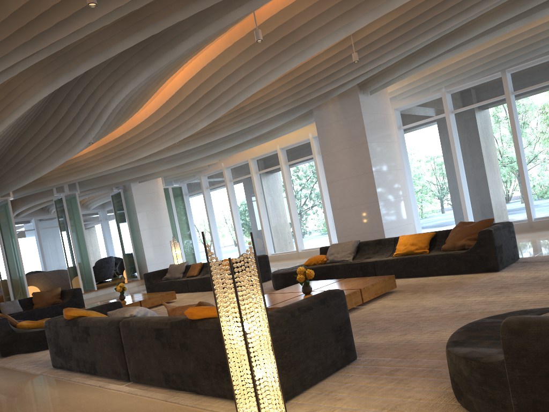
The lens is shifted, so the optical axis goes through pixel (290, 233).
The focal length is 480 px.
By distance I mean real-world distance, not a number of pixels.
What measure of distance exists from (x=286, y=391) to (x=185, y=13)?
404 cm

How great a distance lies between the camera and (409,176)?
481 inches

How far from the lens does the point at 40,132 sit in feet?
32.4

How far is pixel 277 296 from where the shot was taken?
6.27 meters

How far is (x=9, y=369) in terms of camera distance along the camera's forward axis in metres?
6.05

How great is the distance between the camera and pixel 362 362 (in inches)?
142

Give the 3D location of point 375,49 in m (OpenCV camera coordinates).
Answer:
(1.41, -3.05, 7.90)

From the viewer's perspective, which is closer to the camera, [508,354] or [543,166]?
[508,354]

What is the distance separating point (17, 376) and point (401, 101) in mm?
10028

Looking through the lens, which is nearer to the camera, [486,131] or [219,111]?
[219,111]

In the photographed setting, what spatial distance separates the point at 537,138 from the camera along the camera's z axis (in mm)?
10170

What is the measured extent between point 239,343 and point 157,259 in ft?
49.6

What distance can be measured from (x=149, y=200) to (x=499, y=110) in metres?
11.6

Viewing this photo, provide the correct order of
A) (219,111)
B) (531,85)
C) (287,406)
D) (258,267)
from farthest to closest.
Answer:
1. (531,85)
2. (219,111)
3. (287,406)
4. (258,267)

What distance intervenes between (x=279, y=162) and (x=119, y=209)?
6179 millimetres

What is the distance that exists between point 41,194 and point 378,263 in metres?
13.4

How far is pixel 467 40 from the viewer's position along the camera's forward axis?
810 centimetres

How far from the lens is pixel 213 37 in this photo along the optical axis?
652cm

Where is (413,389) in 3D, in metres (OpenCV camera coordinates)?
(0.75, 0.95, 2.91)

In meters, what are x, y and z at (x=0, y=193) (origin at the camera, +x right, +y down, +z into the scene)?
(-8.44, -1.15, 13.82)

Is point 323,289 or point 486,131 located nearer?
point 323,289

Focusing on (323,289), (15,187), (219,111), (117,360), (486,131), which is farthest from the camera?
(15,187)

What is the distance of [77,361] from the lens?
195 inches
